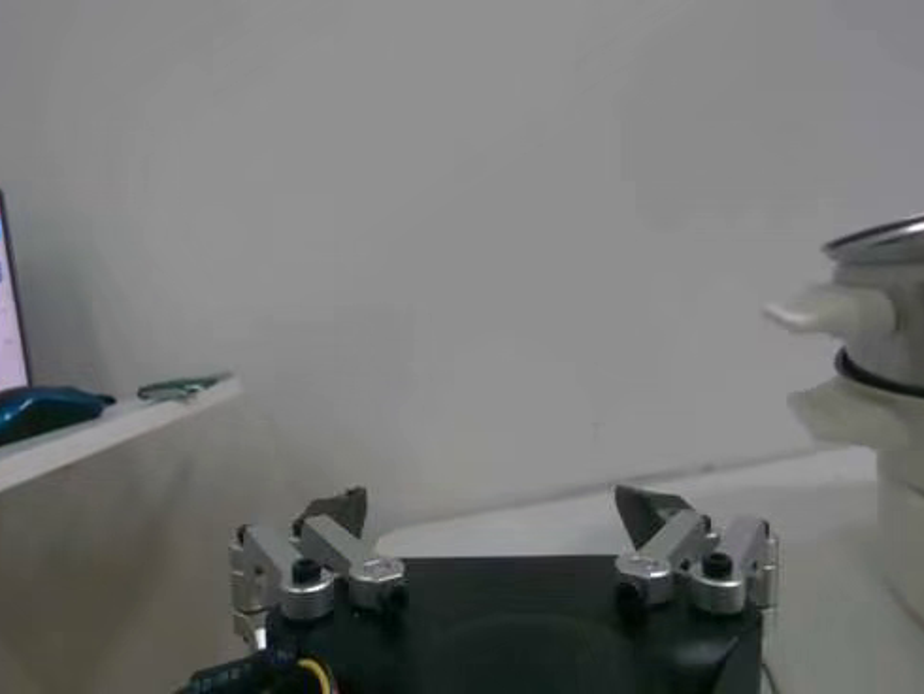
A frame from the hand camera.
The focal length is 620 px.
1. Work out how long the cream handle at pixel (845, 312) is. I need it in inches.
2.6 inches
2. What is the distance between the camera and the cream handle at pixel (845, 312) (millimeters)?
314 millimeters
